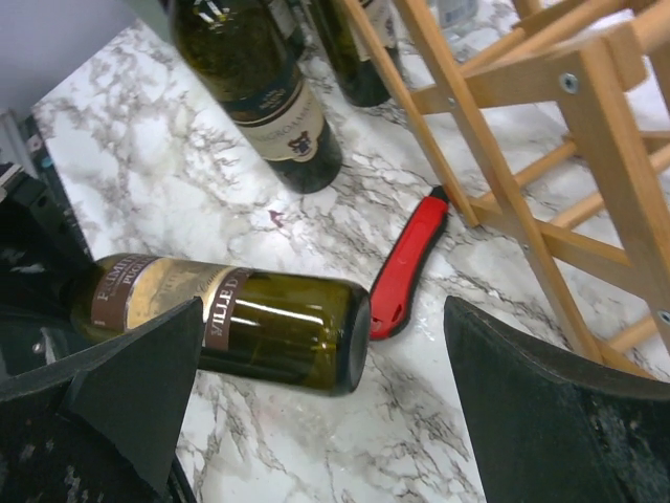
Not the pixel distance, the real one: how far is point 140,152 from point 123,179? About 0.044 m.
I'm trying to tell which is farther from the camera, point 583,93 or point 277,432. Point 277,432.
Not the pixel distance, the real one: how far is point 277,432 from point 4,253? About 0.247 m.
For point 4,253 and point 465,126, whose distance to the camera is larger? Point 4,253.
Quick one: depth of point 140,152? About 0.555 m.
How far away does point 192,49 sit from the point where this was shot? About 0.282 m.
What's the range from the camera to point 123,179? About 0.545 m.
